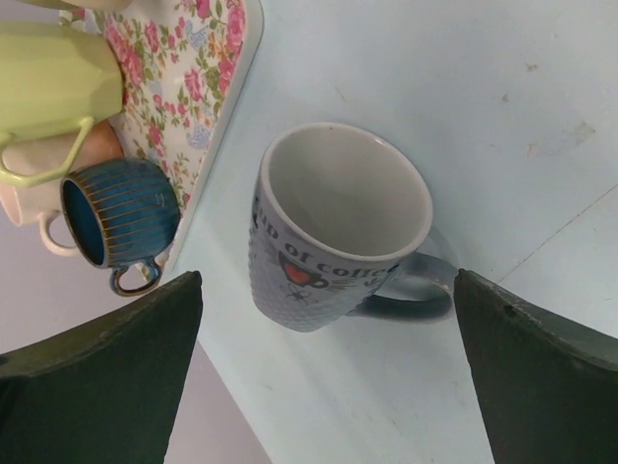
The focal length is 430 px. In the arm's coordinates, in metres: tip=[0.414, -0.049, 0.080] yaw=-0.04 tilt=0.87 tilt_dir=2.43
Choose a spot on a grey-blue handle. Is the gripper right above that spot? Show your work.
Grey-blue handle: pixel (425, 267)
Where the gripper would land: (333, 278)
Gap right in the picture ≈ 0.008 m
Gap up in the picture ≈ -0.011 m (as if seen from straight overhead; perspective puts the point's pixel above the landing spot)
Picture right, in the arm's axes = (cos(yaw), sin(yaw)) = (cos(-0.04), sin(-0.04)) = (0.999, -0.040)
Picture up, in the arm's axes = (-sin(yaw), cos(yaw)) = (0.040, 0.999)
Move = gap right × picture right + gap up × picture up = 0.008 × (0.999, -0.040) + (-0.011) × (0.040, 0.999) = (0.008, -0.011) m
New position = tip + move = (0.414, -0.049) + (0.008, -0.011) = (0.422, -0.060) m
Length of the move = √(0.008² + (-0.011)²) = 0.014 m
Lined up (within 0.02 m)? 0.014 < 0.02, so yes
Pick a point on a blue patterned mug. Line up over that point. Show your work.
Blue patterned mug: pixel (117, 195)
Where the gripper would land: (333, 278)
Gap right in the picture ≈ -0.220 m
Gap up in the picture ≈ -0.019 m (as if seen from straight overhead; perspective puts the point's pixel above the landing spot)
Picture right, in the arm's axes = (cos(yaw), sin(yaw)) = (cos(-0.04), sin(-0.04)) = (0.999, -0.040)
Picture up, in the arm's axes = (-sin(yaw), cos(yaw)) = (0.040, 0.999)
Move = gap right × picture right + gap up × picture up = -0.220 × (0.999, -0.040) + (-0.019) × (0.040, 0.999) = (-0.221, -0.010) m
New position = tip + move = (0.414, -0.049) + (-0.221, -0.010) = (0.193, -0.059) m
Length of the move = √((-0.221)² + (-0.010)²) = 0.221 m
Lined up before the move (within 0.02 m)? 0.221 ≥ 0.02, so no
